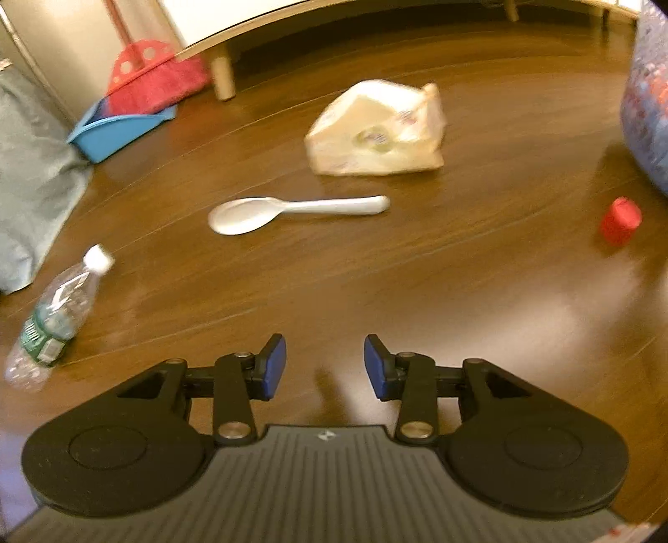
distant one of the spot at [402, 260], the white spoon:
The white spoon
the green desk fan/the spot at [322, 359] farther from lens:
Green desk fan not visible
